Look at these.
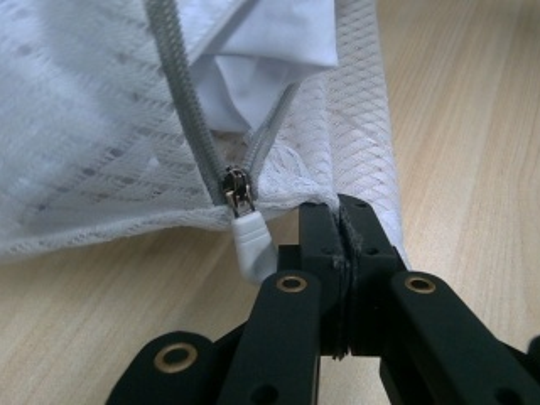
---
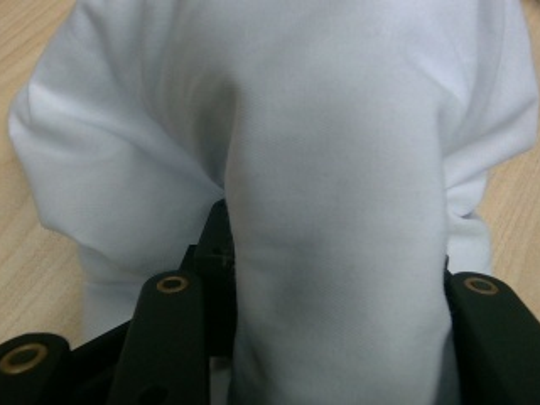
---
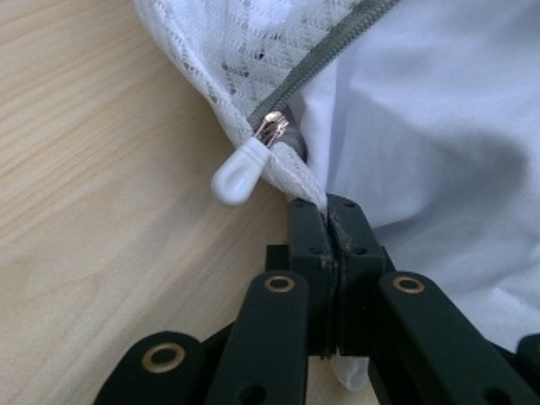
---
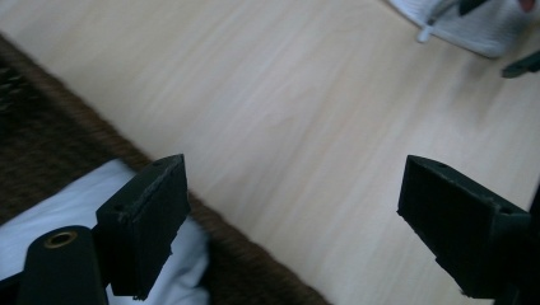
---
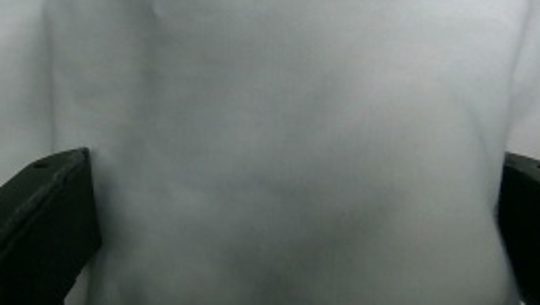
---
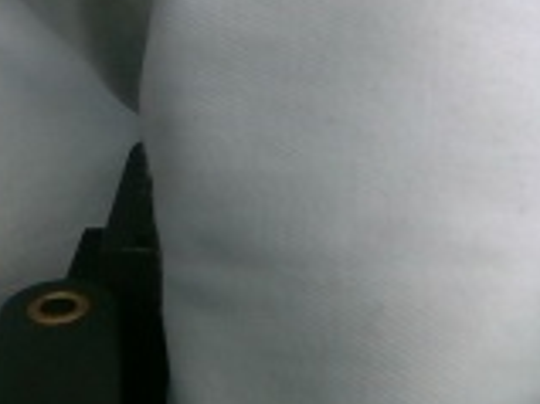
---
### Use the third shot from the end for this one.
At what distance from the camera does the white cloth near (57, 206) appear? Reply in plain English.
Along the camera's viewing axis, the white cloth near (57, 206) is 8.2 inches out.

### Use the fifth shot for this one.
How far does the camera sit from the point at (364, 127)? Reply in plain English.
The distance between the lens and the point at (364, 127) is 3.1 inches.

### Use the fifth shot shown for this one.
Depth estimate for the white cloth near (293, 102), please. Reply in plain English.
The depth of the white cloth near (293, 102) is 3.2 inches.

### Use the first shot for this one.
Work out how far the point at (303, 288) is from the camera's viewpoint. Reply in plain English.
Looking through the camera, the point at (303, 288) is about 2.6 inches away.

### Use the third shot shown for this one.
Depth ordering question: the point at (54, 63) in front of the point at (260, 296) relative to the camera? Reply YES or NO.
NO.

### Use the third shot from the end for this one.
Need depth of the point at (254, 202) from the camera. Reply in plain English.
Relative to the camera, the point at (254, 202) sits at a depth of 10.1 inches.

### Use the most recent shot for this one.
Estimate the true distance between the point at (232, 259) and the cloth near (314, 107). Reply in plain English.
As the crow flies, the point at (232, 259) to the cloth near (314, 107) is 0.6 inches.

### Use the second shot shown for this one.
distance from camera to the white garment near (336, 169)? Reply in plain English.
The distance from the camera to the white garment near (336, 169) is 2.3 inches.

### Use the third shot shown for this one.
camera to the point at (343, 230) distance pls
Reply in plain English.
Measured from the camera, the point at (343, 230) is 3.4 inches away.

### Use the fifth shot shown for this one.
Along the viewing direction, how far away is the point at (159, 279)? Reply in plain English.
The estimated depth of the point at (159, 279) from the camera is 3.5 inches.

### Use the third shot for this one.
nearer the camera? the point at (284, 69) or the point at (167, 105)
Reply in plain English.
Comparing the point at (284, 69) and the point at (167, 105), the smaller distance from the camera belongs to the point at (284, 69).

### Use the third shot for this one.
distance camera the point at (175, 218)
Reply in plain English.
The distance from the camera to the point at (175, 218) is 5.5 inches.

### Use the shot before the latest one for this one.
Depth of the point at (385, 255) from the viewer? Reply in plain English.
The point at (385, 255) has a depth from the camera of 3.0 inches.

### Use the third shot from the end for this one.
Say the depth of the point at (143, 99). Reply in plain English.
The image puts the point at (143, 99) at a depth of 11.3 inches.

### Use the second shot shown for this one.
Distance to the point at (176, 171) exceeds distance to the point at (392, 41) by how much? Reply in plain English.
Along the optical axis, the point at (176, 171) lies beyond the point at (392, 41) by 1.6 inches.

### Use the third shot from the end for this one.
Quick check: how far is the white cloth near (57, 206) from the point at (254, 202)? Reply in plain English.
As the crow flies, the white cloth near (57, 206) to the point at (254, 202) is 6.1 inches.

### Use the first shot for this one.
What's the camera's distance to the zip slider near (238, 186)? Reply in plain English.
From the lens, the zip slider near (238, 186) is about 3.2 inches away.

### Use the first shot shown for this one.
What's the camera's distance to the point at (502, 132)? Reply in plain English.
The distance between the lens and the point at (502, 132) is 6.8 inches.

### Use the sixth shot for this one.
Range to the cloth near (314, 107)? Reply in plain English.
The cloth near (314, 107) appears at a camera distance of 2.3 inches.

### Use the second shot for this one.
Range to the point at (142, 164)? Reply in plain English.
From where the picture was taken, the point at (142, 164) is about 4.1 inches away.

